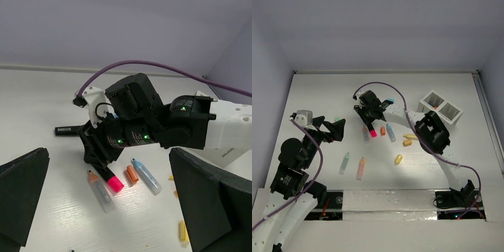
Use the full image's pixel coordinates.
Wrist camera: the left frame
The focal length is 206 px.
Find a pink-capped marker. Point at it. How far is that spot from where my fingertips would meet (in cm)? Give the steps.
Where the fingertips would meet: at (108, 151), depth ≈ 14.9 cm
Pink-capped marker: at (115, 183), depth ≈ 45.4 cm
Forward = object depth - fingertip depth = 45.4 - 14.9 = 30.5 cm
Right of the fingertips ≈ 0.3 cm
Down from the fingertips ≈ 10.5 cm
Distance = sqrt(forward^2 + right^2 + down^2) = sqrt(30.5^2 + 0.3^2 + 10.5^2) = 32.3 cm
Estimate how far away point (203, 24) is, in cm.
76.3
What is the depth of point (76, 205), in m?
0.414
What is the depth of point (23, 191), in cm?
11.2
